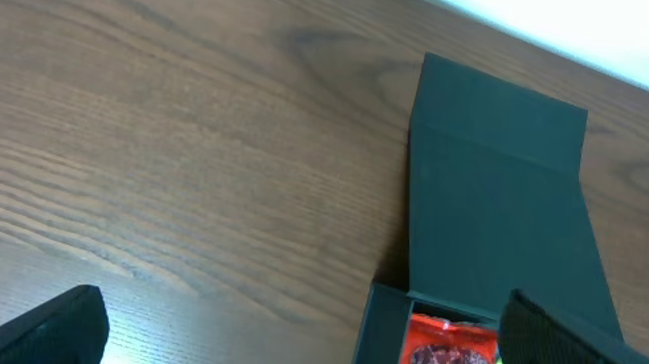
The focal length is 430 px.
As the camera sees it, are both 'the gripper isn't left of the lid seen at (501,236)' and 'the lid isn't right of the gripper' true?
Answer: no
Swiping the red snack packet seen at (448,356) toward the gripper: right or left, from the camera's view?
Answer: left
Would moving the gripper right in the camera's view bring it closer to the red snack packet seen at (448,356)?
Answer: yes
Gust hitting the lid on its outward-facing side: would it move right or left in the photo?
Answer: left
